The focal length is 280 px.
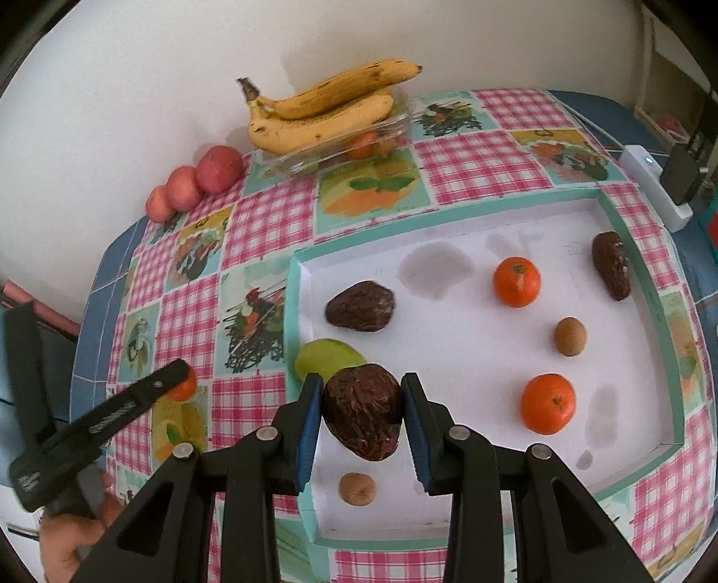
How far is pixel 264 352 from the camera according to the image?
24.3 centimetres

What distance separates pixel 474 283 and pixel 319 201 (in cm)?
18.5

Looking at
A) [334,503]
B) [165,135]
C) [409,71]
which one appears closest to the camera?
[334,503]

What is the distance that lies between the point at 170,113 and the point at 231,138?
0.440 feet

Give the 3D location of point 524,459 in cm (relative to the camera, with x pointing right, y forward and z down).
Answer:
(5.1, 6.3, 5.0)

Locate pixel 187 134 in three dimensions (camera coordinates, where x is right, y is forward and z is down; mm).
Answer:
(-304, 374, -288)

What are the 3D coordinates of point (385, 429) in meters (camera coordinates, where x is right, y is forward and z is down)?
(0.011, 0.102, 0.055)

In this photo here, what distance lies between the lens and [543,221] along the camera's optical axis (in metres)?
0.206

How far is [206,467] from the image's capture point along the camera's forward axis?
61 mm

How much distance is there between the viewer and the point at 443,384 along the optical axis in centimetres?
18.2

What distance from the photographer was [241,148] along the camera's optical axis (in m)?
0.422

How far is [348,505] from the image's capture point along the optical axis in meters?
0.162

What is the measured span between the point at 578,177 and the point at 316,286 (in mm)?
296

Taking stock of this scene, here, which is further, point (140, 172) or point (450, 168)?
point (140, 172)

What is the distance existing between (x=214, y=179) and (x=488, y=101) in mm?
424

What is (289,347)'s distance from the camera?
0.204 metres

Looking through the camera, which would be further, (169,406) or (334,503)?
(169,406)

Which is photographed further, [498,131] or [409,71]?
[498,131]

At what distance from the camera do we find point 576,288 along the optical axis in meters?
0.175

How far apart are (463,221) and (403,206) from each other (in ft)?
0.208

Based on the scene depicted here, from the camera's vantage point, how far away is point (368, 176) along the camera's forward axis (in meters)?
0.294

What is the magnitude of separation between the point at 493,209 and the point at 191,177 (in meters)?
0.440

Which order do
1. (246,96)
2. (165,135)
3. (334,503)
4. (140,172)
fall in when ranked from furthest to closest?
(140,172) → (165,135) → (246,96) → (334,503)
